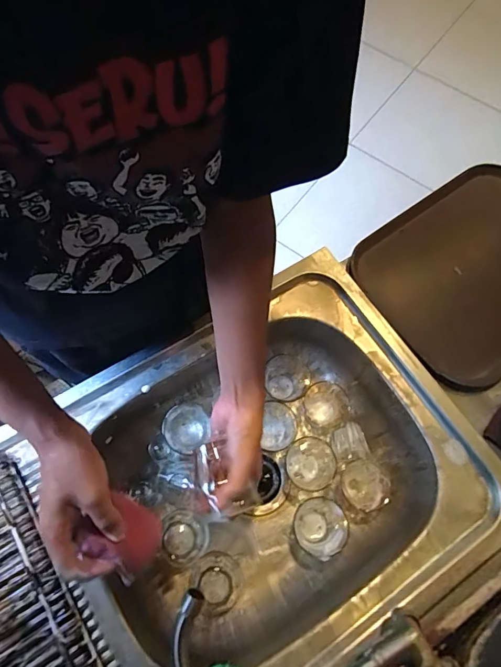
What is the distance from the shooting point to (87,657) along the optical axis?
48.3 centimetres

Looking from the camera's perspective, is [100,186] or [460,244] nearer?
[100,186]

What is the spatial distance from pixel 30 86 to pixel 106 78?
37mm

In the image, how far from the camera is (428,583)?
52.7cm

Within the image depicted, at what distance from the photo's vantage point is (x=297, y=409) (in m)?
0.676

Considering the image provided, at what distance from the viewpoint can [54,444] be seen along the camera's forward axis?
393 millimetres

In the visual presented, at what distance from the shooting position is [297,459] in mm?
688

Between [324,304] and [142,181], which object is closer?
[142,181]

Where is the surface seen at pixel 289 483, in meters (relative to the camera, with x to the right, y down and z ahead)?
(0.063, 0.246, 0.691)

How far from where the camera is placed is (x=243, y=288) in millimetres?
452

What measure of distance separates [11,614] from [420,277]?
2.772 ft

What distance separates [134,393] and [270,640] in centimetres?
38.9

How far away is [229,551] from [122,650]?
0.636ft

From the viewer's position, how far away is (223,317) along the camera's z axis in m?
0.475

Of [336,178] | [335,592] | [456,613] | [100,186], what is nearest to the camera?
[100,186]

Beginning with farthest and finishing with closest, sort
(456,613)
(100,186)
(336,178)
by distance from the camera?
(336,178) → (456,613) → (100,186)

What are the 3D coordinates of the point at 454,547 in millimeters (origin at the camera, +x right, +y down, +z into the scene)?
(266, 279, 548)

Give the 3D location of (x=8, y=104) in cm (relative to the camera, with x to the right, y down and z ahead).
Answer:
(-12.0, -11.3, 20.8)

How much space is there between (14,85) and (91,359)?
44.0cm

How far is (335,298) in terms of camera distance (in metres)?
0.679

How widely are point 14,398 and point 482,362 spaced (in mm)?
732

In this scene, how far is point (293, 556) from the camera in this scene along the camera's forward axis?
0.648m

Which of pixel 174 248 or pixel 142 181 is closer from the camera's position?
pixel 142 181
